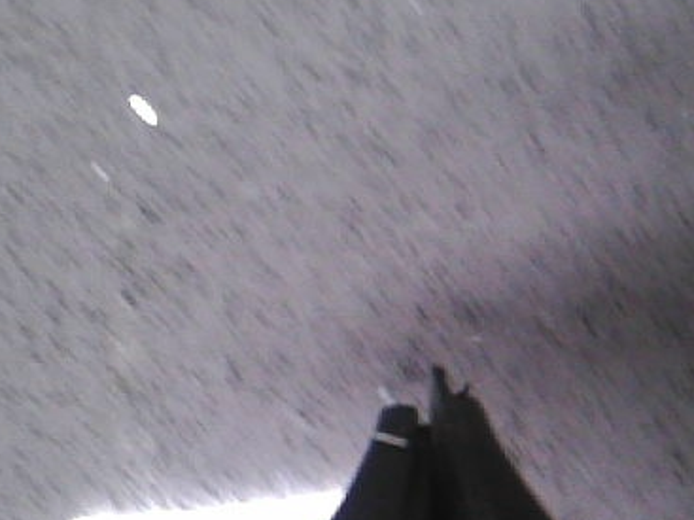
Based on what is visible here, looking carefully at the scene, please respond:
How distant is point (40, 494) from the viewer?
27.0 cm

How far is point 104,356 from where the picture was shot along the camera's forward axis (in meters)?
0.269

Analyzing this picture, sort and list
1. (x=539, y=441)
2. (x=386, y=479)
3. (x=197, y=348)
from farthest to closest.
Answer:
(x=197, y=348)
(x=539, y=441)
(x=386, y=479)

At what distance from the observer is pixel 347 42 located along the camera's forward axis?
0.858 ft

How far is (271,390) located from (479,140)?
8.9cm

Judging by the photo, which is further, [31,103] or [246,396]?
[31,103]

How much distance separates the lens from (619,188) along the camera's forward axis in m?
0.243

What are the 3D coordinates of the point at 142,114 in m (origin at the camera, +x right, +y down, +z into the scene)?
(-0.058, -0.042, 0.272)

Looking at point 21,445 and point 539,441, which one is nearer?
point 539,441

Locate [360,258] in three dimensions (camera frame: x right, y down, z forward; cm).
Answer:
(0.4, -0.1, 25.6)

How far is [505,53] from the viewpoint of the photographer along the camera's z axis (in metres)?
0.252

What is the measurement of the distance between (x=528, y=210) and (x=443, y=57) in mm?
49

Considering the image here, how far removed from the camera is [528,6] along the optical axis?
0.251 meters

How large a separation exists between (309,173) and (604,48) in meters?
0.088

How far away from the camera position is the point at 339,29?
0.262 meters

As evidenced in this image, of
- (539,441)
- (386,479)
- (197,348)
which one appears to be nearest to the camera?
(386,479)

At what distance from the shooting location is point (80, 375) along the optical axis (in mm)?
270

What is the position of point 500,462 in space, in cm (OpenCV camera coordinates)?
(1.6, 2.1, 9.7)

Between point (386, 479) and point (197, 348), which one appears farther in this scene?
point (197, 348)

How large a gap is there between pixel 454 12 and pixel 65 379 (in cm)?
15.0

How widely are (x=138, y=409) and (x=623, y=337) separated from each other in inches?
5.25

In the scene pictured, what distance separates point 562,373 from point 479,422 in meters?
0.142

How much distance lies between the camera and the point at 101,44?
0.907ft
